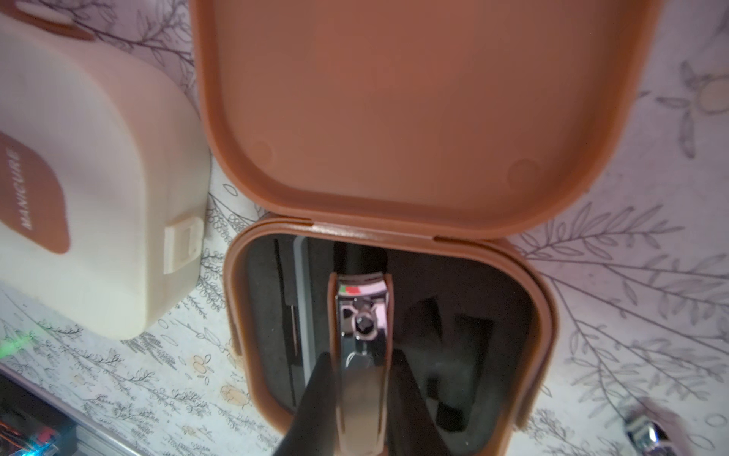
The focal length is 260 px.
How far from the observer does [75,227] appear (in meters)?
0.091

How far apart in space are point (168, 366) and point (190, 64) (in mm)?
167

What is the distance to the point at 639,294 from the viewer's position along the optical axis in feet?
0.270

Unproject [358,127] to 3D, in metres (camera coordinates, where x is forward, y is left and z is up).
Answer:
(0.073, 0.000, 0.026)

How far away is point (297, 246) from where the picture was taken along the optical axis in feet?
0.288

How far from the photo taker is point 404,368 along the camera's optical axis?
83mm

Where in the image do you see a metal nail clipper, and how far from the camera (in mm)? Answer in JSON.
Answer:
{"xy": [363, 315], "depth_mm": 78}

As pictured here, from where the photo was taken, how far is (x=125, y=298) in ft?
0.326

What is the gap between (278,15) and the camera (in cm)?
6.7

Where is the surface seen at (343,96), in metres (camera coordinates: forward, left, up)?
(0.070, 0.005, 0.032)

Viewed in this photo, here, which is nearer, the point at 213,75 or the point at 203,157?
the point at 213,75

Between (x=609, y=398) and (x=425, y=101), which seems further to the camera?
(x=609, y=398)

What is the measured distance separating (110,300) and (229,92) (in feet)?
0.304

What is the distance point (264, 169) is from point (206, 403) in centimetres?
16.8

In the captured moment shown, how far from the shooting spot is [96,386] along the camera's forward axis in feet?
0.642

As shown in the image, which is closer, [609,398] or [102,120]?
[102,120]

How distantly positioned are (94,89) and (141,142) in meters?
0.015

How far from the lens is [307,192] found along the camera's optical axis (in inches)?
3.18
